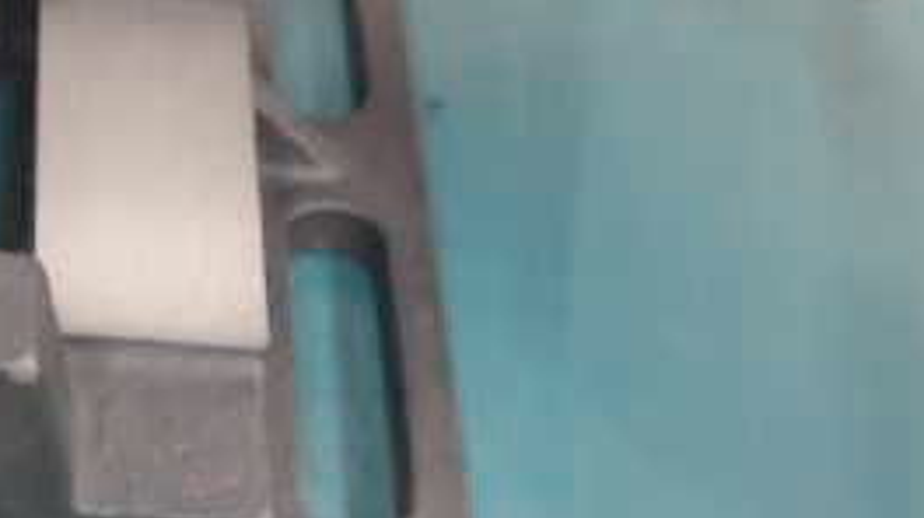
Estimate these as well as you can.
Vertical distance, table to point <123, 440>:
2.9 centimetres
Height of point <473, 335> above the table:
0.0 centimetres
